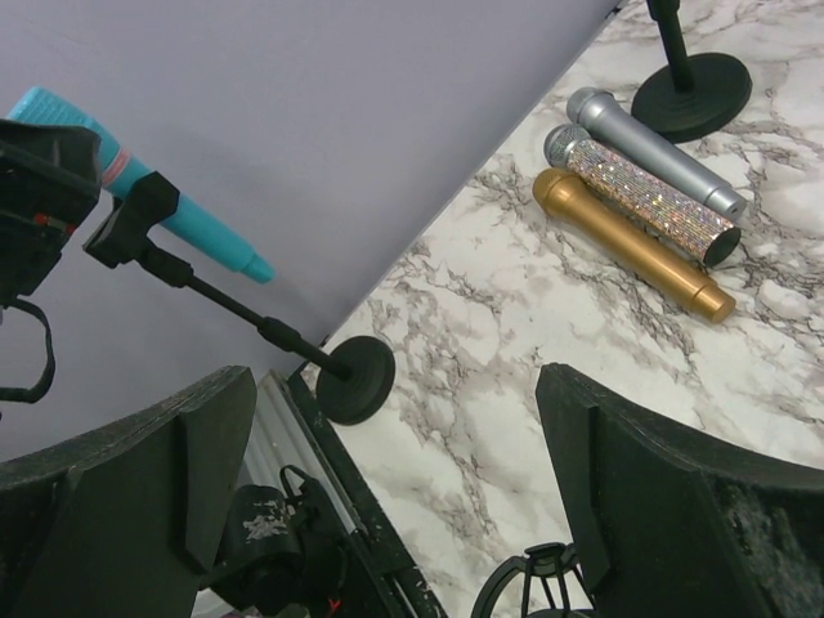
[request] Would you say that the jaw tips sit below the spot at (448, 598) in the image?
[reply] No.
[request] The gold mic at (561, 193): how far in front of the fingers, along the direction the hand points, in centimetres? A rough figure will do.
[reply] 33 centimetres.
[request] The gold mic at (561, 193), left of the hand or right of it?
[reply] Right.
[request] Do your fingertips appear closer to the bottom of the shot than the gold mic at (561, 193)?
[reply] Yes.
